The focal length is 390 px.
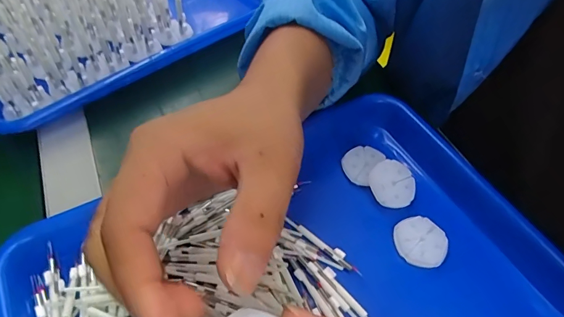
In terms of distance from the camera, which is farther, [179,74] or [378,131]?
[179,74]

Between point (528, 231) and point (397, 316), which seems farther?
point (528, 231)

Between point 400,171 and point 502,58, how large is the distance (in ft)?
0.350

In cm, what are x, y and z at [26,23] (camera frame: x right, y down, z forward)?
(-25.2, -13.3, 38.6)

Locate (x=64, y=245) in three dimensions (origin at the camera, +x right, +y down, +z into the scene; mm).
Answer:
(-146, 58, 262)

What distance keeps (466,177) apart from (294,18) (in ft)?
0.646

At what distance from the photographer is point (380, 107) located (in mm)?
350

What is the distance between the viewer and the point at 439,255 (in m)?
0.277

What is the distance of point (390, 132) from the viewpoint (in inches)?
13.94

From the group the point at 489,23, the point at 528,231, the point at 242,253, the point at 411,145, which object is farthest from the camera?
the point at 411,145

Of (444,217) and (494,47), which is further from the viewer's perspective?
(444,217)

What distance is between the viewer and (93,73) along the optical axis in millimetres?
362

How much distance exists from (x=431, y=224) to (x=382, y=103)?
0.116 m

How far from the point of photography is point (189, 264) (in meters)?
0.260

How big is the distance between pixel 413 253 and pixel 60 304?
232 millimetres

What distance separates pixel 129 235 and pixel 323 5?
0.219 meters

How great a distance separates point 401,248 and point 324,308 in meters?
0.073

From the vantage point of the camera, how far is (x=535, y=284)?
281mm

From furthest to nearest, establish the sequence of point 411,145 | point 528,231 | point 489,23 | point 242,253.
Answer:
point 411,145 → point 528,231 → point 489,23 → point 242,253

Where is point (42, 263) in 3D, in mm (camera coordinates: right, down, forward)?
(-154, 68, 253)

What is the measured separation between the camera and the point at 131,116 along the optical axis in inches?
14.60

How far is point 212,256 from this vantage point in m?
0.262

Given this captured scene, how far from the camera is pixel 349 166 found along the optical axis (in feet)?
1.048
